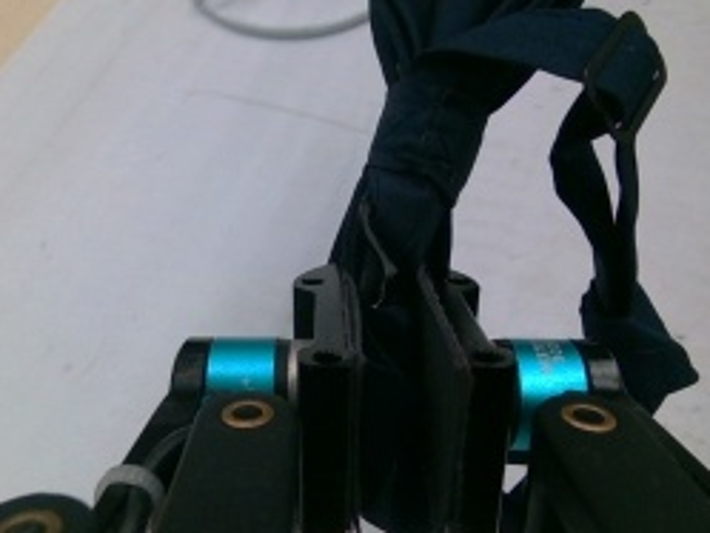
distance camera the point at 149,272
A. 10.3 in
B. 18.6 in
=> A
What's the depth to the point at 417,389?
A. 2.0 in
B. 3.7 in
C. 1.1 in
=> B
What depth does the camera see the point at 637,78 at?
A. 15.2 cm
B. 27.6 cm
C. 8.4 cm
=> C
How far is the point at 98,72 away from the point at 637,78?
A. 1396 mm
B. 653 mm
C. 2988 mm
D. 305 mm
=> D
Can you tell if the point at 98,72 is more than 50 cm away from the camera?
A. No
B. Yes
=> A
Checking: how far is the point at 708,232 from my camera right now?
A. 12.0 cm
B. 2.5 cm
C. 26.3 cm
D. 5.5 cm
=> C
